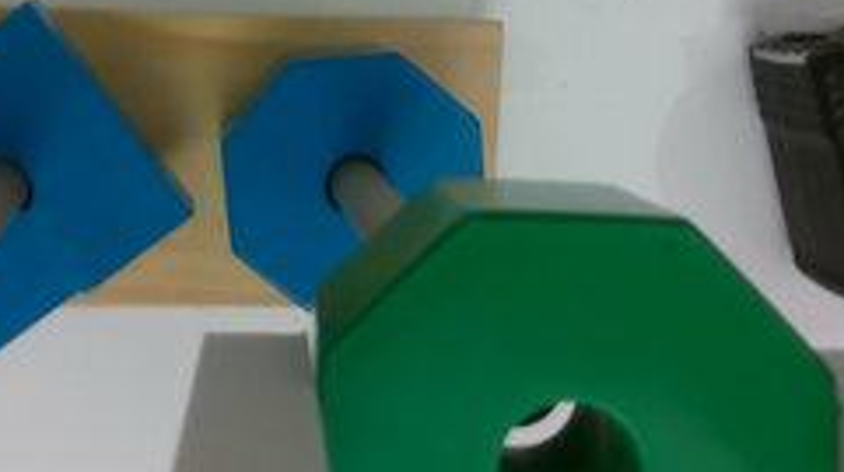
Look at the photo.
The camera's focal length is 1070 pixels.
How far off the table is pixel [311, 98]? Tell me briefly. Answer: Pixel [311, 98] is 48 millimeters above the table.
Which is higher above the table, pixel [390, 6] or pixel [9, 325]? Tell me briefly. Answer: Of pixel [390, 6] and pixel [9, 325], pixel [9, 325] is higher.
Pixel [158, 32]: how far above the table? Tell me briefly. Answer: Measured up from the table, pixel [158, 32] is at 18 millimeters.
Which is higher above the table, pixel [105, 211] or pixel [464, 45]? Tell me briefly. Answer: Of pixel [105, 211] and pixel [464, 45], pixel [105, 211] is higher.
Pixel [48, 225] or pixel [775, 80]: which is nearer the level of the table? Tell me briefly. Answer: Of pixel [48, 225] and pixel [775, 80], pixel [775, 80] is lower.
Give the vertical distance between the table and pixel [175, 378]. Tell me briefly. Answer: Pixel [175, 378] is 0 millimeters above the table.
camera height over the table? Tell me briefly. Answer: The lens's height over the table is 329 millimeters.
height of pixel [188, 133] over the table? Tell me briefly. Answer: Relative to the table, the height of pixel [188, 133] is 19 millimeters.
